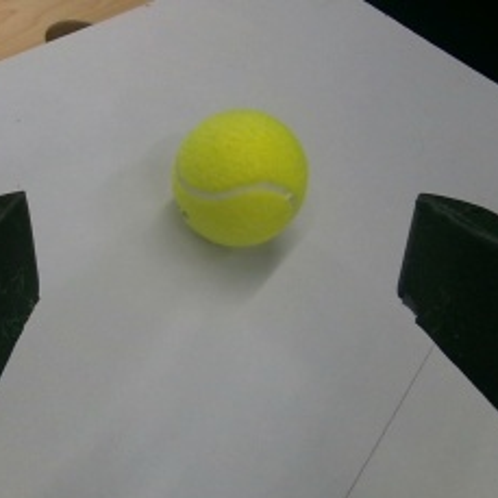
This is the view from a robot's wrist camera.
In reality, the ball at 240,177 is 0.063 m wide.
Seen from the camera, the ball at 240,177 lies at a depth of 0.204 m.
